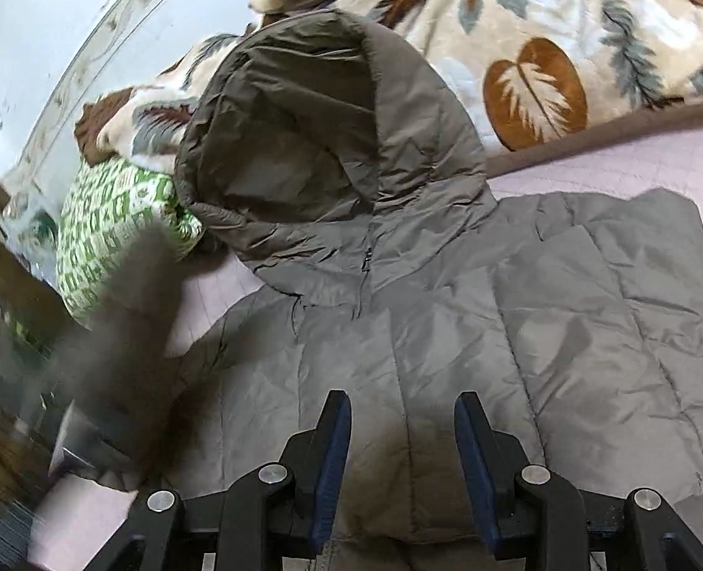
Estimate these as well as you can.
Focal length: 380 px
camera depth of the point at (453, 103) ... 28 cm
camera depth of the point at (384, 369) ... 24 cm
camera depth of the point at (458, 177) ... 30 cm
camera depth of the point at (603, 380) ... 15 cm
camera depth of the point at (319, 49) ... 25 cm
camera depth of the point at (625, 449) ... 12 cm
the point at (384, 369) ↔ the point at (625, 449) distance ... 15 cm
sensor-to-point at (499, 286) distance ... 23 cm
